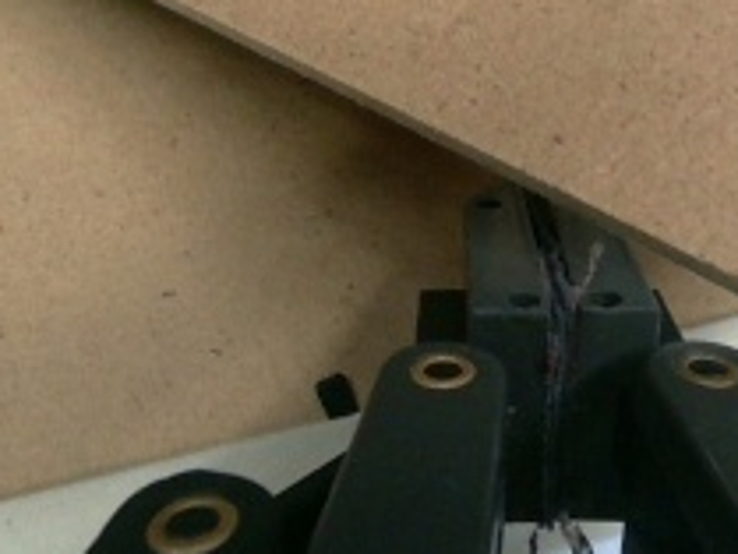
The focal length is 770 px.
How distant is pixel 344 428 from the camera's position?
0.407 ft

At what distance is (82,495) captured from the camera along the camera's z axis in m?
0.12

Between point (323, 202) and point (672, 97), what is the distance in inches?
3.43

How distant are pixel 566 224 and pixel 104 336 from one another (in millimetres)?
85

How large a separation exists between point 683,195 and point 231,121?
11.4 cm

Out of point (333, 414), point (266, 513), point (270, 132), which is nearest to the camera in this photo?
point (266, 513)

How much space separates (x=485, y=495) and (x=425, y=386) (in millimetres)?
16

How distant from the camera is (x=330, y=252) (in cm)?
14.8

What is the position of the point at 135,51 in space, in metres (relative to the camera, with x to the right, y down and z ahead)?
(-0.051, -0.050, 0.173)

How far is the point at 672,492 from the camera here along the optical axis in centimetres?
6.7

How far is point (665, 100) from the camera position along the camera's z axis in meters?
0.08

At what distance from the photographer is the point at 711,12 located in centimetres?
8.3

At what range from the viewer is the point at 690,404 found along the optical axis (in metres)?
0.07

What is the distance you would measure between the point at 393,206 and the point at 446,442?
92mm

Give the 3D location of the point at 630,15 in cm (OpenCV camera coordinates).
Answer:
(3.1, -3.1, 8.6)

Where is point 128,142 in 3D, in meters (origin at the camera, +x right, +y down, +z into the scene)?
(-0.050, -0.028, 0.166)

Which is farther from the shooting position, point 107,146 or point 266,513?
point 107,146

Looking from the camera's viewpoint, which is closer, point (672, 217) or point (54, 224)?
point (672, 217)

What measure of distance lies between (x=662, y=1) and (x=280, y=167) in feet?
0.30

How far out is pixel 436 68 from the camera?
8.8cm

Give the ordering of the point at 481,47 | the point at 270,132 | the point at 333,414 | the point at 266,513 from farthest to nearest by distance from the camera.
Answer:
the point at 270,132 > the point at 333,414 > the point at 481,47 > the point at 266,513

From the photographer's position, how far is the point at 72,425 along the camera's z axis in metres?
0.13

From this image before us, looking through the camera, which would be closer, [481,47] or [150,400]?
[481,47]
